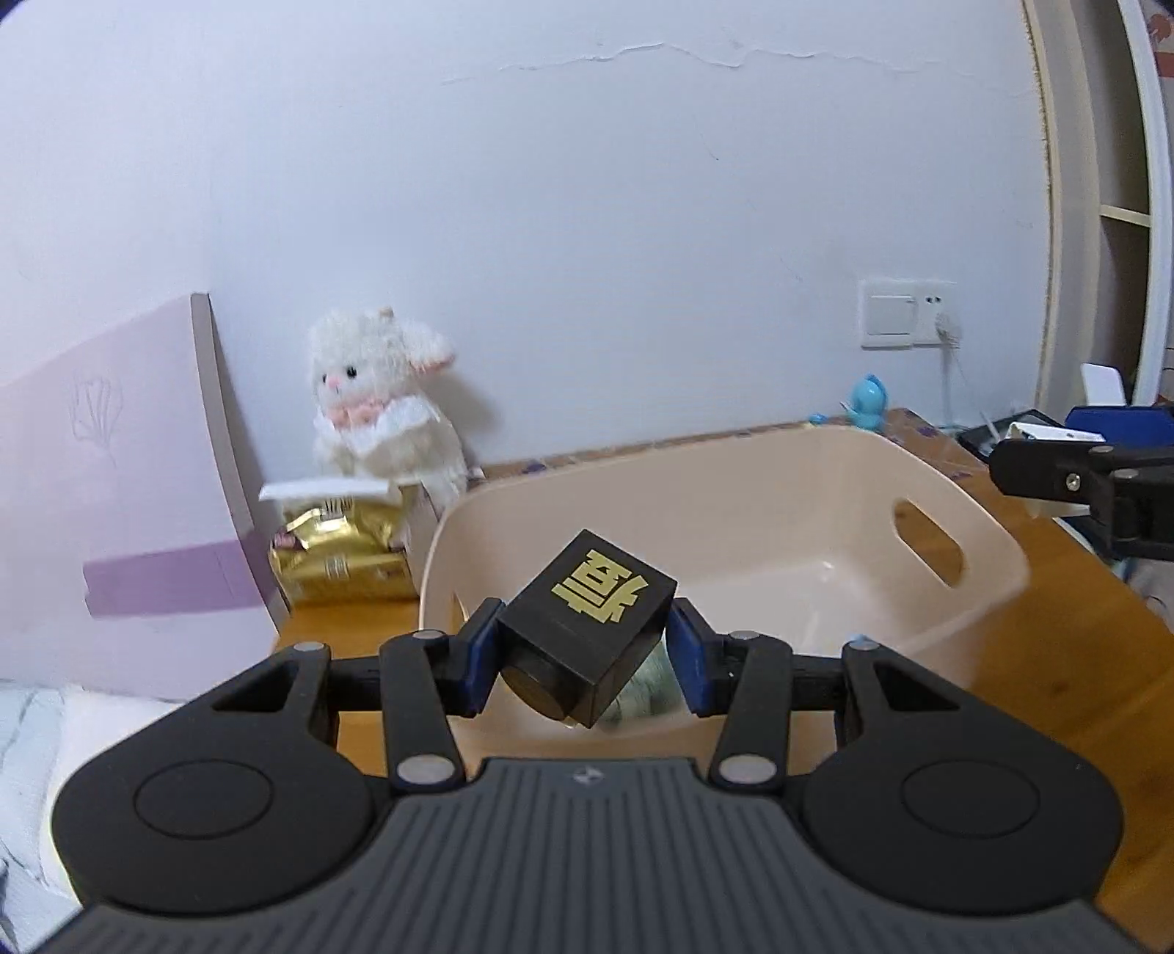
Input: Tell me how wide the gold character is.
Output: 16 millimetres
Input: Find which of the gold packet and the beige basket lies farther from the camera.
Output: The gold packet
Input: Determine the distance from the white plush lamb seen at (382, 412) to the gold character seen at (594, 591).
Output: 414 millimetres
